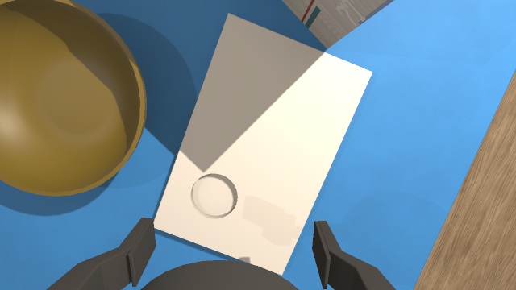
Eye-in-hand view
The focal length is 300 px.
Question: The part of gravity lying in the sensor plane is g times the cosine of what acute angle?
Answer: approximately 81 deg

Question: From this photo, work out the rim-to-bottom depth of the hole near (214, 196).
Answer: approximately 7 millimetres

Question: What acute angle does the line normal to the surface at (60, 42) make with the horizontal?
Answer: approximately 59 deg

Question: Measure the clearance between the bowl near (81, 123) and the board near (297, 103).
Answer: approximately 31 millimetres

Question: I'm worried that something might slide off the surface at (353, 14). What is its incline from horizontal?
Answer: approximately 90 deg

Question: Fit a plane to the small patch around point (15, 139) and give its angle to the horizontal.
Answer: approximately 44 deg

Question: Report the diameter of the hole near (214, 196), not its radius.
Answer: approximately 37 millimetres

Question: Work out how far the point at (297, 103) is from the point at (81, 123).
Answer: approximately 168 millimetres

